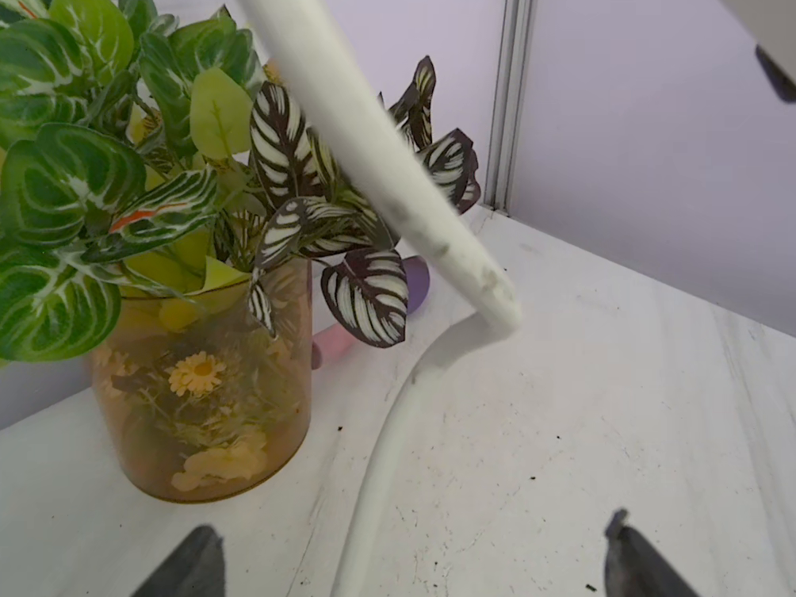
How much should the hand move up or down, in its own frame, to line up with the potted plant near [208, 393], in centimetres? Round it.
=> It's 13 cm down in the gripper's frame.
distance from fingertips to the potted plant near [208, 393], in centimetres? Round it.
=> Something like 27 cm.
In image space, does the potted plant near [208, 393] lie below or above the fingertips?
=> In the 2D image, the potted plant near [208, 393] is above the fingertips.
